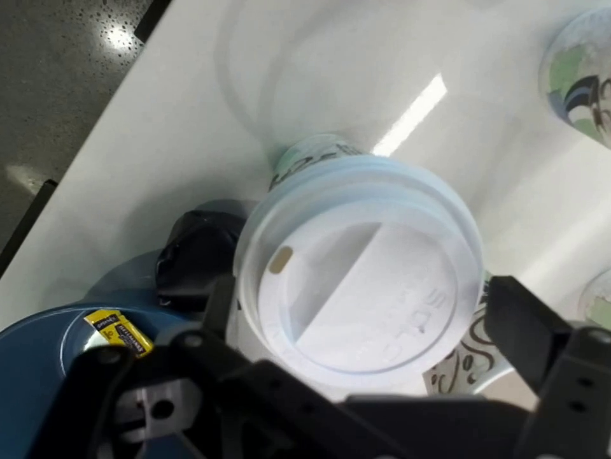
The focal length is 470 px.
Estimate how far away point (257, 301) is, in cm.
15.8
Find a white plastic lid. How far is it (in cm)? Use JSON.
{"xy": [372, 281], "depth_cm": 15.4}
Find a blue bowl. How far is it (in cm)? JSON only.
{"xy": [15, 373], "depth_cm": 27.3}
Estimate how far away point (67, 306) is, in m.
0.23
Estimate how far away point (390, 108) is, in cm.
25.5
